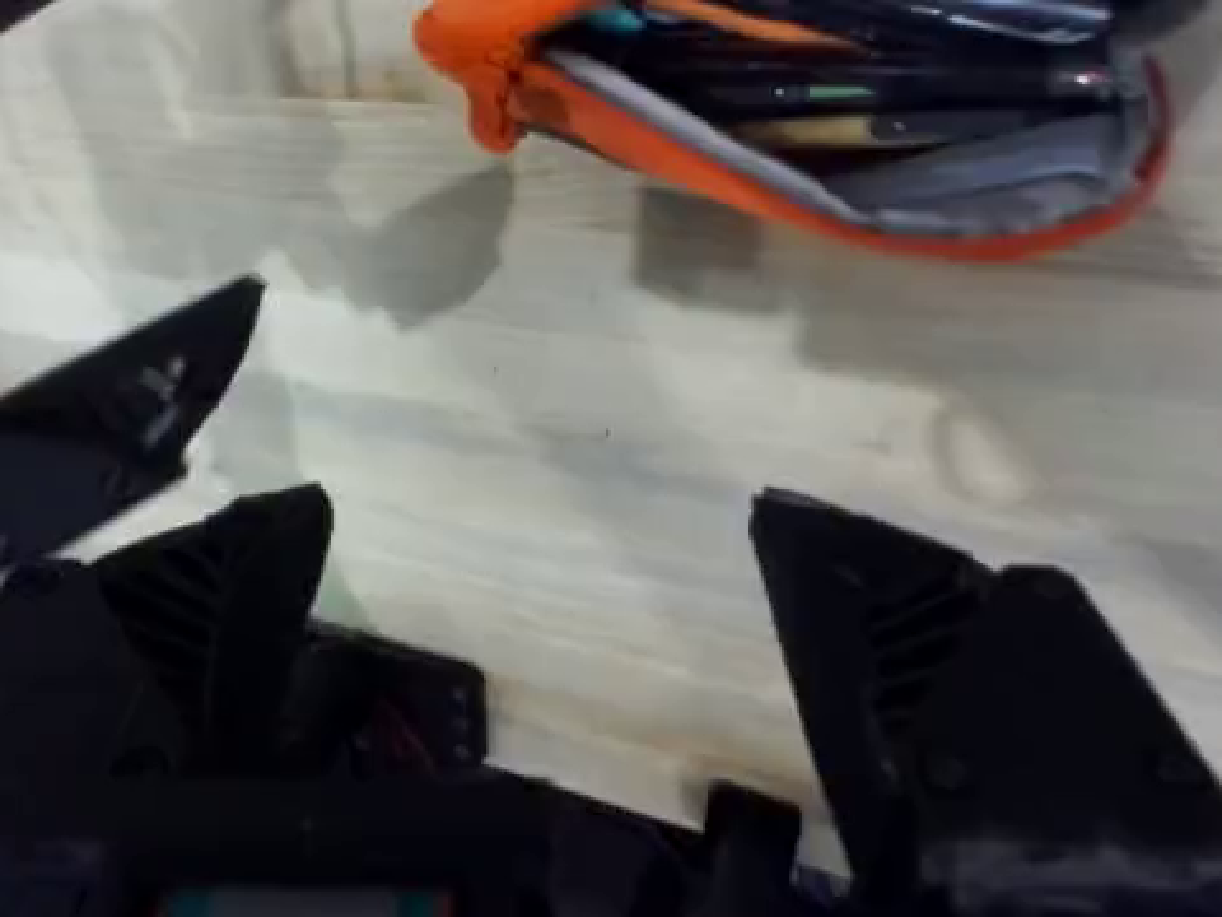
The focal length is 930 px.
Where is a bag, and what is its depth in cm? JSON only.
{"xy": [828, 156], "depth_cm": 30.5}
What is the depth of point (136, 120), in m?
0.45
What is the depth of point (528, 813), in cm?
11.2
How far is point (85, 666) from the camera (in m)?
0.14
